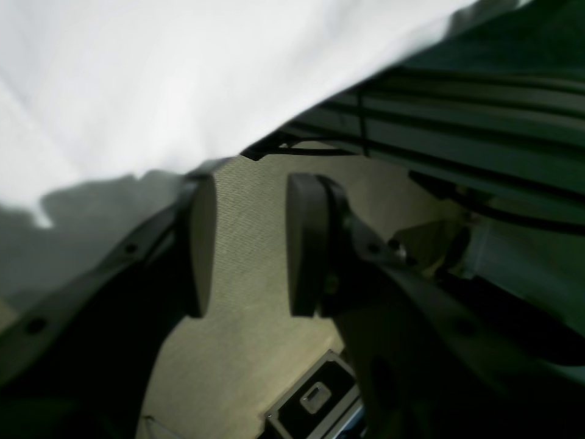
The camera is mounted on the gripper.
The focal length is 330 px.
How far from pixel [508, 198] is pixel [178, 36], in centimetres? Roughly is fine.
25 cm

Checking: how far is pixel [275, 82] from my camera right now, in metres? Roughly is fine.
0.12 m

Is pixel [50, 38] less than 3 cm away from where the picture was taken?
No

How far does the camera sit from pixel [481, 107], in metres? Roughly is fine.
0.24 m

